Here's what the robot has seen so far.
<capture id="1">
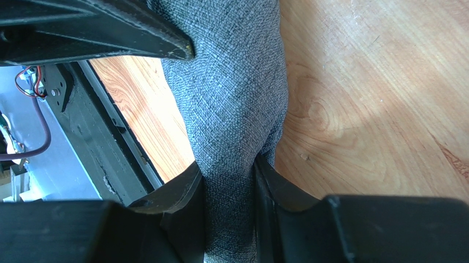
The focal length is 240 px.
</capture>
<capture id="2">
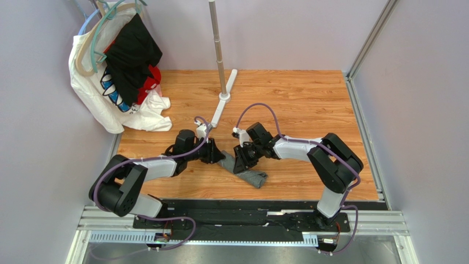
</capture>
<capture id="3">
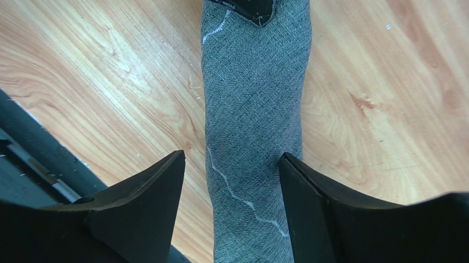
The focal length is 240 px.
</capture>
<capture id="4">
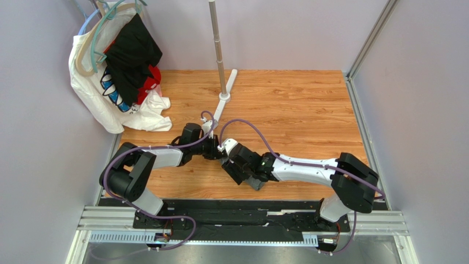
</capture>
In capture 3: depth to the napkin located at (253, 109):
0.143 metres
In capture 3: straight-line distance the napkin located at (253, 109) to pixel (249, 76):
0.020 metres
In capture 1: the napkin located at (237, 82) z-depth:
0.094 metres
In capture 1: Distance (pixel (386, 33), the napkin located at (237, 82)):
0.065 metres
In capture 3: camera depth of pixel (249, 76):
0.140 metres
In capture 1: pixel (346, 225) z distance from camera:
0.035 metres
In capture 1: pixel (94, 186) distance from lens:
0.342 metres
